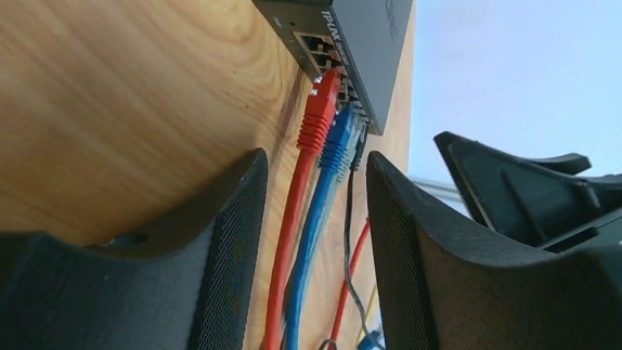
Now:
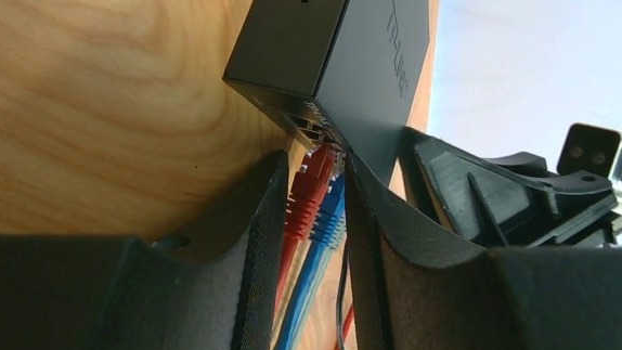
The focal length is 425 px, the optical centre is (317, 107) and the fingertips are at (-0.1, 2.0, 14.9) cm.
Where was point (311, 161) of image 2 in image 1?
[321, 85]
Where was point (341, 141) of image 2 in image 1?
[348, 62]
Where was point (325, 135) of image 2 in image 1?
[333, 57]
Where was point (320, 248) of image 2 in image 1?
[329, 175]
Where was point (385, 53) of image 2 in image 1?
out of view
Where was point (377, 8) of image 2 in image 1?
out of view
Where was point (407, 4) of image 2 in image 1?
out of view
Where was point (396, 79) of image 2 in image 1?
[387, 21]
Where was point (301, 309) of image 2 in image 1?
[312, 241]
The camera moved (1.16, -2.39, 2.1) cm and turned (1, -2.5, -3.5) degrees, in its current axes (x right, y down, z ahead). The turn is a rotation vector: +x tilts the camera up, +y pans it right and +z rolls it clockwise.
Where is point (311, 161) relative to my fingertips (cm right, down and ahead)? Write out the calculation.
In image 1: (321, 85)
Lens distortion: small
Without the rotation = (321, 85) rotated by (-1, 2.5, 3.5) degrees = (341, 93)
Parallax in y = 93 - 161 = -68 px
Pixels from centre = 93 - 107 = -14 px
Depth = (focal length · move down - pixels from centre · move ahead) / parallax = (425 · (-2.39) - (-14) · 2.1) / (-68) = (-1015.75 - (-29.4)) / (-68) = -986.35 / (-68) = 14.5 cm
Right of the camera = (x - centre x) · depth / focal length = (311 - 317) · 14.5 / 425 = -0.2 cm
Down from the camera = (y - centre y) · depth / focal length = (161 - 107) · 14.5 / 425 = 1.8 cm
From the fingertips = (right, down, depth) - fingertips = (-0.2, 1.8, 14.5) - (-0.1, 2.0, 14.9) = (-0.1, -0.2, -0.4) cm
Between the fingers? yes
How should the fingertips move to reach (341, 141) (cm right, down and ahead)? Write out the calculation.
In image 1: (348, 62)
Lens distortion: small
Without the rotation = (348, 62) rotated by (-1, 2.5, 3.5) degrees = (369, 72)
Parallax in y = 72 - 141 = -69 px
Pixels from centre = 72 - 107 = -35 px
Depth = (focal length · move down - pixels from centre · move ahead) / parallax = (425 · (-2.39) - (-35) · 2.1) / (-69) = (-1015.75 - (-73.5)) / (-69) = -942.25 / (-69) = 13.7 cm
Right of the camera = (x - centre x) · depth / focal length = (341 - 317) · 13.7 / 425 = 0.8 cm
Down from the camera = (y - centre y) · depth / focal length = (141 - 107) · 13.7 / 425 = 1.1 cm
From the fingertips = (right, down, depth) - fingertips = (0.8, 1.1, 13.7) - (-0.1, 2.0, 14.9) = (0.9, -0.9, -1.2) cm
Between the fingers? maybe
